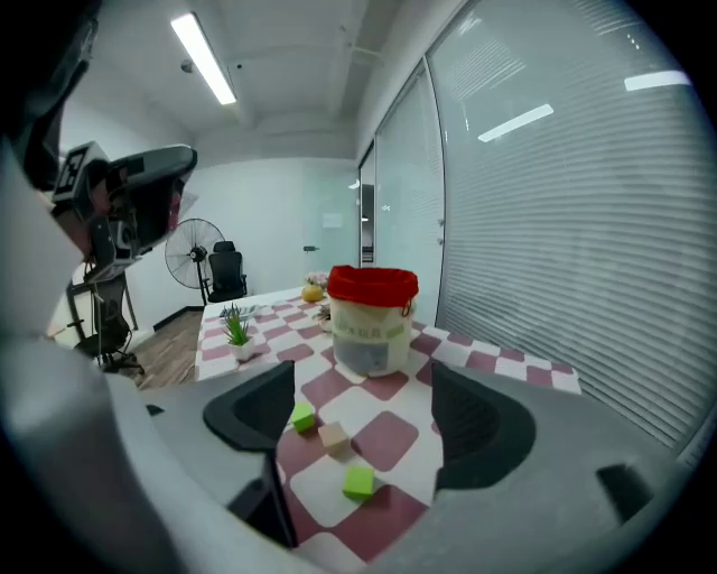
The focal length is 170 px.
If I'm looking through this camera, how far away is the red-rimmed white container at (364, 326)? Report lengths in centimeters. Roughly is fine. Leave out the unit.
27
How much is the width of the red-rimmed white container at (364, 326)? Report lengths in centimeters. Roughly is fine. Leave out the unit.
14
